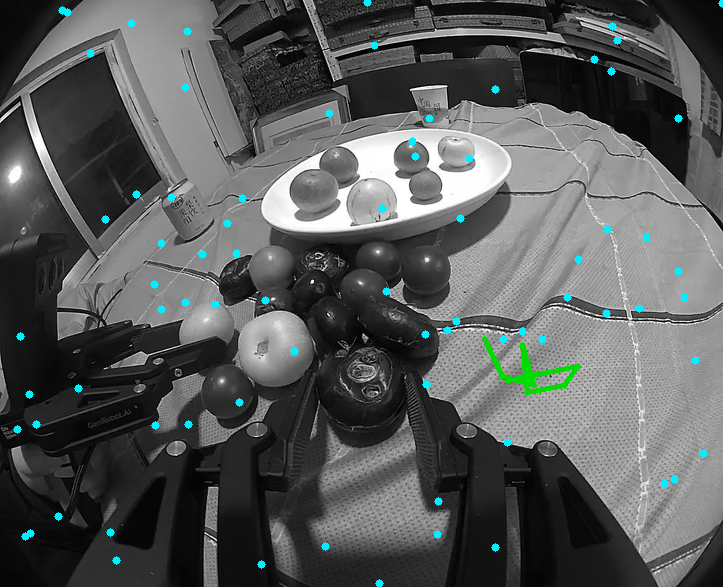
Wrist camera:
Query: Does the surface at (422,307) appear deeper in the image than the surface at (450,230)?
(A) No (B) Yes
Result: A
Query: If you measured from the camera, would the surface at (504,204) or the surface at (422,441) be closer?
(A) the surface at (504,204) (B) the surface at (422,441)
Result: B
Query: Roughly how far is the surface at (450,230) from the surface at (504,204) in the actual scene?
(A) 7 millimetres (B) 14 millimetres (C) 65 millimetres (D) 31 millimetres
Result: C
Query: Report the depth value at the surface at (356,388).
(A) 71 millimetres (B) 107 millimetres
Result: B
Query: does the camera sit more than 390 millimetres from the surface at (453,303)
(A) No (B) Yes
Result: A
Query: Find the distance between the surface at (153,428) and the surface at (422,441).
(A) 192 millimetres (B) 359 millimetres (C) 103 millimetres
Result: A
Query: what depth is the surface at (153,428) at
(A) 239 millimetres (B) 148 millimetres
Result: B
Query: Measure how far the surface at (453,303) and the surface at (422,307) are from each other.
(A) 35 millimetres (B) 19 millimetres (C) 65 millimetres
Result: B
